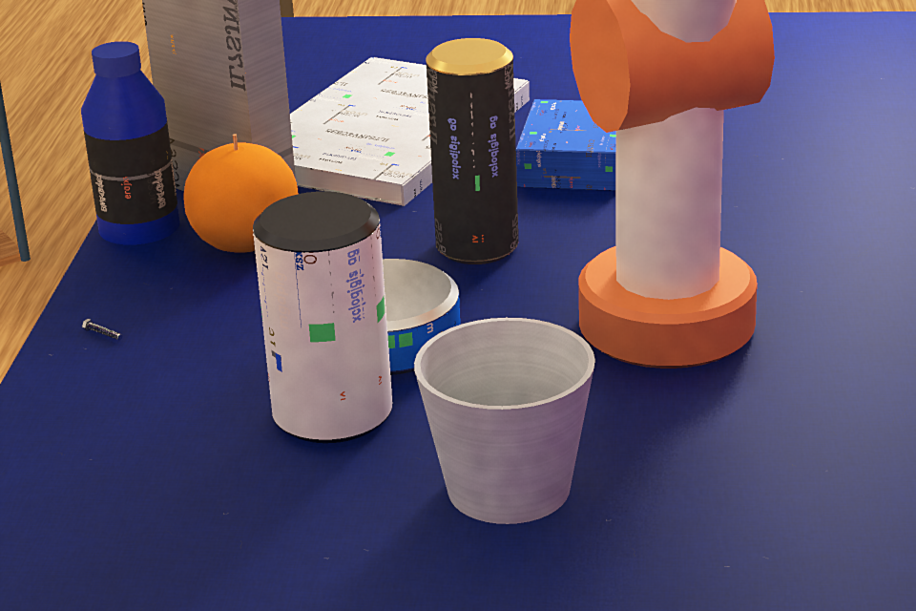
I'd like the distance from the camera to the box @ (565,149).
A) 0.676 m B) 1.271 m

B

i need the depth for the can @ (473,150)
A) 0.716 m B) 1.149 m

B

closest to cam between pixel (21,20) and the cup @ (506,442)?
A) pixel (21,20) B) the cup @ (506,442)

B

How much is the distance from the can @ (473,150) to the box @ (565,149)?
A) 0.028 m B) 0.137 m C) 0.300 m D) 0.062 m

B

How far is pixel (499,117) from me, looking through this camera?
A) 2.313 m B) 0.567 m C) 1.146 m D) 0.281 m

C

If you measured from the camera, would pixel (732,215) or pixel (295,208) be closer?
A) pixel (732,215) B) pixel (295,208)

B

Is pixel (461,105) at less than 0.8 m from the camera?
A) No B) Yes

A

